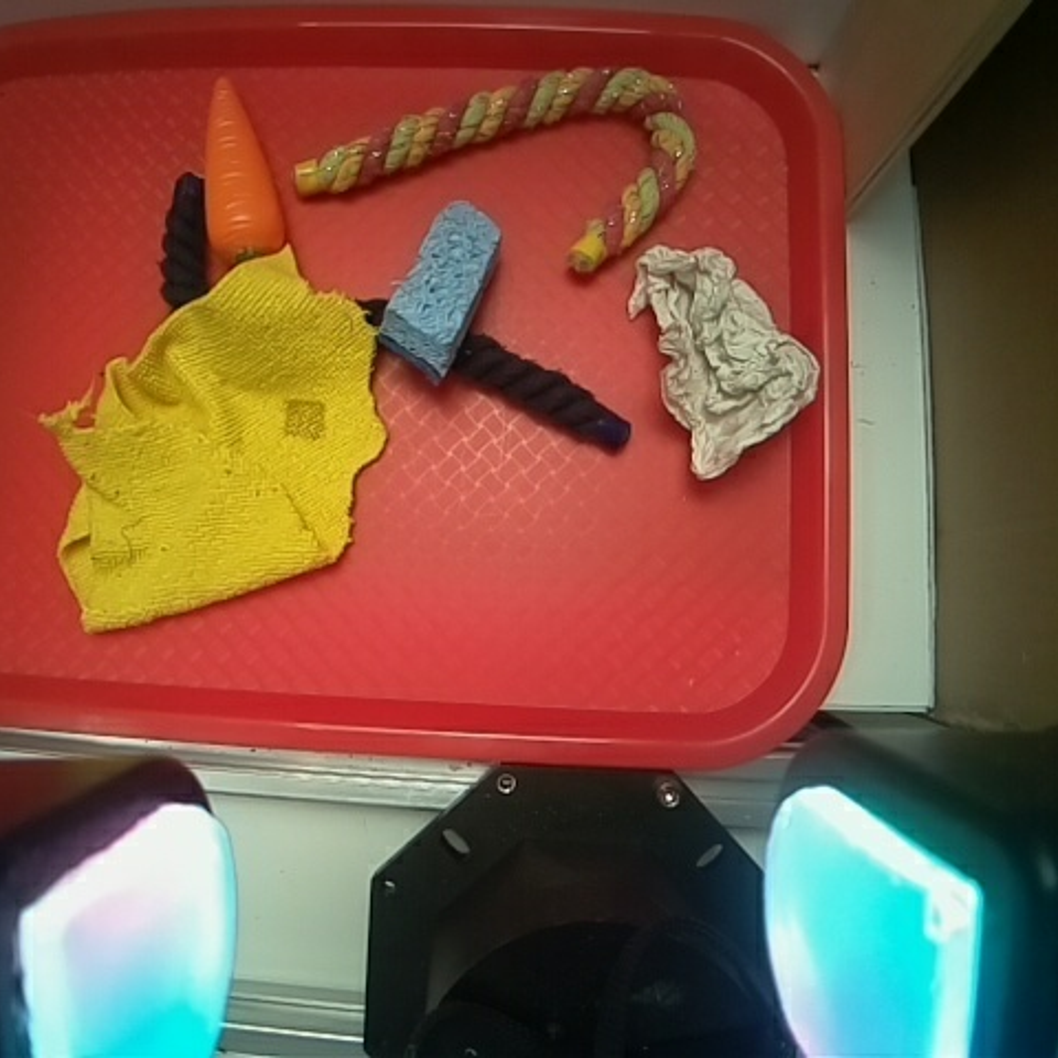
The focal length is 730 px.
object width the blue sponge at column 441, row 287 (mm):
27
